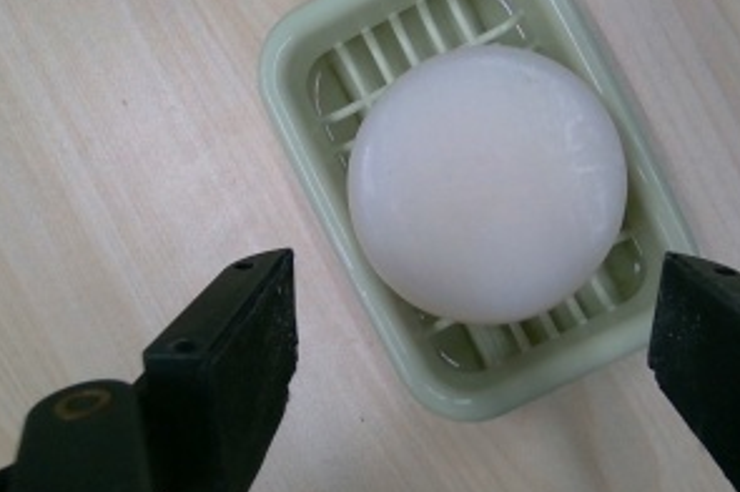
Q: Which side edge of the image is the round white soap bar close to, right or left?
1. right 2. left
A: 1. right
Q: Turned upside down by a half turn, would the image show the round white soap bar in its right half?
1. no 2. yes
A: 1. no
